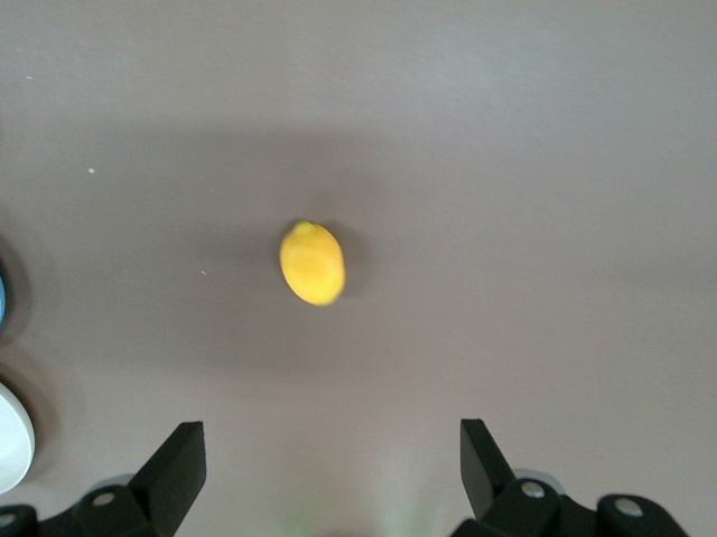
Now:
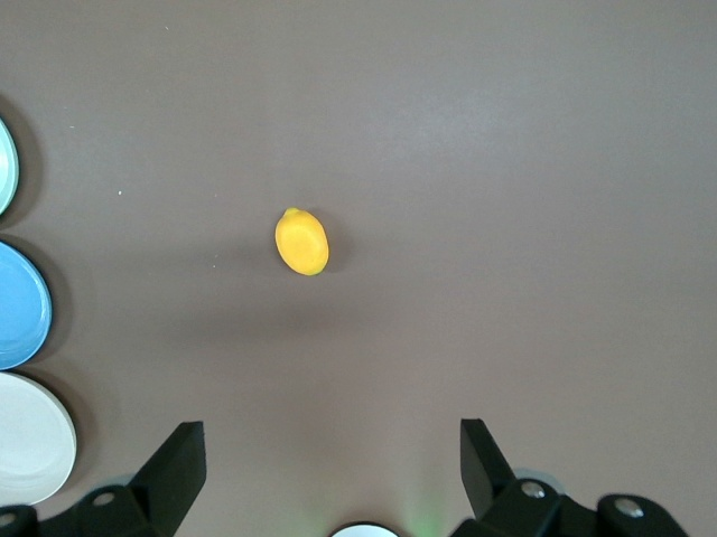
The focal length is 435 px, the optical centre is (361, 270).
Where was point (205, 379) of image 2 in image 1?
[184, 392]
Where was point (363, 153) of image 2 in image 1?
[401, 163]
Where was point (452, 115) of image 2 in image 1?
[520, 131]
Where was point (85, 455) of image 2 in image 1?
[45, 452]
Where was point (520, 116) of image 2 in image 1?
[605, 144]
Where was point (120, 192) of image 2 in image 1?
[92, 171]
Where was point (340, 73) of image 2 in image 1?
[386, 55]
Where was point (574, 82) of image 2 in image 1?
[685, 109]
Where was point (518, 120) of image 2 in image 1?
[602, 148]
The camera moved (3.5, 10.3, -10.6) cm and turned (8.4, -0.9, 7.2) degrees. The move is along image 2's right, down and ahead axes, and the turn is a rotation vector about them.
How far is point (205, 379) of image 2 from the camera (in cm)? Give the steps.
Same point in image 1: (184, 392)
Lens distortion: small
Corrected for the turn = (184, 392) rotated by (-8.4, 0.9, -7.2) degrees = (204, 486)
Shift in y = 486 - 379 = 107 px
Pixels from centre = 486 - 270 = 216 px
Depth = (focal length * move down - pixels from centre * move ahead) / shift = (435 * 10.3 - 216 * (-10.6)) / 107 = (4480.5 - (-2289.6)) / 107 = 6770.1 / 107 = 63.3 cm
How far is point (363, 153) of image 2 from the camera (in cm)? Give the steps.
Same point in image 1: (401, 163)
Lens distortion: small
Corrected for the turn = (401, 163) rotated by (-8.4, 0.9, -7.2) degrees = (397, 224)
Shift in y = 224 - 153 = 71 px
Pixels from centre = 224 - 270 = -46 px
Depth = (focal length * move down - pixels from centre * move ahead) / shift = (435 * 10.3 - (-46) * (-10.6)) / 71 = (4480.5 - 487.6) / 71 = 3992.9 / 71 = 56.2 cm
